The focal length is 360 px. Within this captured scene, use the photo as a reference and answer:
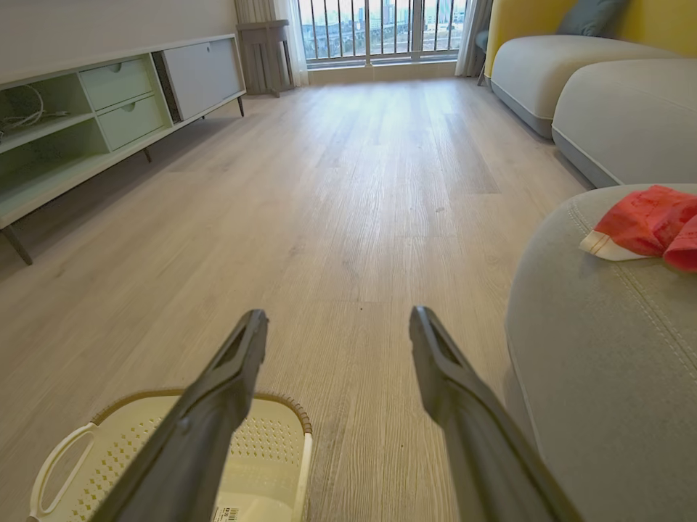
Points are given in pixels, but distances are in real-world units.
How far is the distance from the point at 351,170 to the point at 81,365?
1.21 metres

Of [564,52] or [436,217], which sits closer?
[436,217]

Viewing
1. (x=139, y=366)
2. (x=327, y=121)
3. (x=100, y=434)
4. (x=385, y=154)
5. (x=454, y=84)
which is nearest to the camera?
(x=100, y=434)

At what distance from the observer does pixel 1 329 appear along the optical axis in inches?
34.08

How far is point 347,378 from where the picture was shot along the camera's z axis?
2.226 ft

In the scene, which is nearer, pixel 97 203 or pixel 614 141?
pixel 614 141

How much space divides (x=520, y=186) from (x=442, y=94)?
5.896 ft

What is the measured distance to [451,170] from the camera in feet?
4.99

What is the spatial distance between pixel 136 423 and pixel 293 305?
42.9 cm

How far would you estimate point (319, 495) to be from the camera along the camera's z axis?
20.03 inches

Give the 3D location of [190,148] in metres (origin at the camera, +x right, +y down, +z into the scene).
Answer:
(-0.928, -0.656, 2.078)

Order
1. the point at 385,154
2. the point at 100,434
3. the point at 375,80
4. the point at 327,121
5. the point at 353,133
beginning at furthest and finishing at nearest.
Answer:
the point at 375,80, the point at 327,121, the point at 353,133, the point at 385,154, the point at 100,434

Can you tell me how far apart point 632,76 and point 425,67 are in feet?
9.21

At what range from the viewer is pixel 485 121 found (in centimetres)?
210.0

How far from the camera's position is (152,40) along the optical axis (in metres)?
2.12

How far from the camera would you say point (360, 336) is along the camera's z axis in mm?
765

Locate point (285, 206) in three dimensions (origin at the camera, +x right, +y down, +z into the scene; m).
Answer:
(-0.233, -0.198, 1.327)

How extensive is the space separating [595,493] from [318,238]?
0.91m

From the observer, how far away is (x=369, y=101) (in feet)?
9.12

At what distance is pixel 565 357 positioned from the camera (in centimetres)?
38.0

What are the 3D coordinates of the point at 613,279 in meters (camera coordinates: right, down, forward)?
(0.245, 0.017, 0.341)

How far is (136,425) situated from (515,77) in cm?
231.5

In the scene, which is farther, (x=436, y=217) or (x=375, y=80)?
(x=375, y=80)
